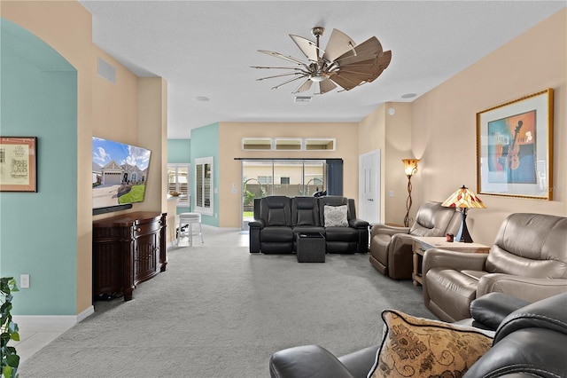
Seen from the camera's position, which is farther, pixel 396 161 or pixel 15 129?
pixel 396 161

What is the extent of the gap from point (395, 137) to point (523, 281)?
4.80m

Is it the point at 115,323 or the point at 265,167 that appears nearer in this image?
the point at 115,323

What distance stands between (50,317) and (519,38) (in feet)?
18.7

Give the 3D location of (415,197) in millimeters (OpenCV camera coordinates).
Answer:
(2709, 172, 6484)

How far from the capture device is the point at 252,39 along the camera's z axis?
12.3ft

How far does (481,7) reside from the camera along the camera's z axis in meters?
3.03

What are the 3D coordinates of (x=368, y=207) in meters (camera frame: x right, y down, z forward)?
(2.13, 0.45, 7.88)

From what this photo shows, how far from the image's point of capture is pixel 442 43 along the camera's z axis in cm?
382

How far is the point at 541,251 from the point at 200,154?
870cm

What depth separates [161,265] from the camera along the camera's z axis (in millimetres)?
4812

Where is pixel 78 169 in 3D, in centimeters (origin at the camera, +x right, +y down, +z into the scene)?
(-196, -19, 304)

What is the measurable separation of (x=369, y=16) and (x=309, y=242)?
138 inches

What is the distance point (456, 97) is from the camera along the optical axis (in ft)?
16.0

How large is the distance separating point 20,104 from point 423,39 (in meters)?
4.29

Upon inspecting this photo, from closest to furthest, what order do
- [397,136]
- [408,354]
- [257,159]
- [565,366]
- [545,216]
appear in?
[565,366] < [408,354] < [545,216] < [397,136] < [257,159]

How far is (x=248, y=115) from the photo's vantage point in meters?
8.20

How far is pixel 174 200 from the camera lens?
21.8 ft

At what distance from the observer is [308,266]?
521 cm

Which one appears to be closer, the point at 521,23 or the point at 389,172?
the point at 521,23

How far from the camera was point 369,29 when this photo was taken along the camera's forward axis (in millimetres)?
3531

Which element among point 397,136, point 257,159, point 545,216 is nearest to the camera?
point 545,216

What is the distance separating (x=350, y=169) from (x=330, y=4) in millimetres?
6239
